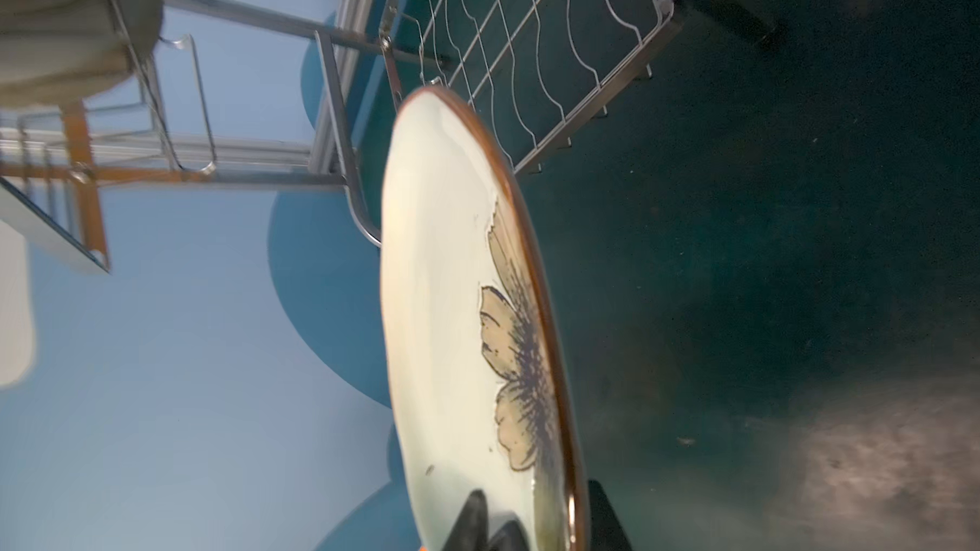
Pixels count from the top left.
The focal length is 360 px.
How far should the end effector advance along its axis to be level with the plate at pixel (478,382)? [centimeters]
5.1 centimeters.
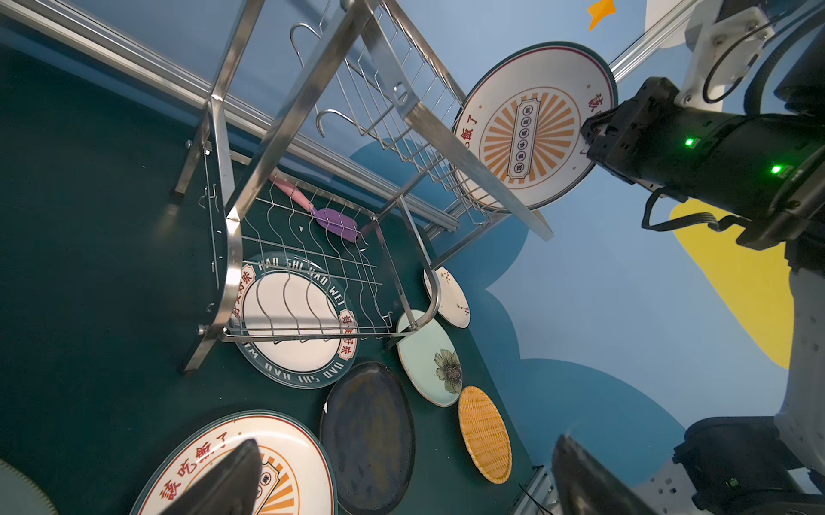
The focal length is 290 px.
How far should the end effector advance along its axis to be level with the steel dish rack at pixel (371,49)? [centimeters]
13.5 centimeters.
